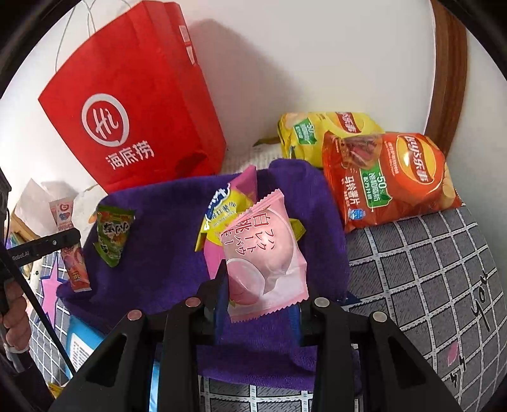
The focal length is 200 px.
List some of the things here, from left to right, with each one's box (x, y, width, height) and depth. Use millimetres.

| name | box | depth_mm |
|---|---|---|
| purple towel | [57, 160, 292, 230] | 204 |
| green snack packet | [94, 204, 41, 63] | 214 |
| yellow chip bag | [278, 112, 106, 56] | 233 |
| red chip bag | [322, 132, 139, 101] | 173 |

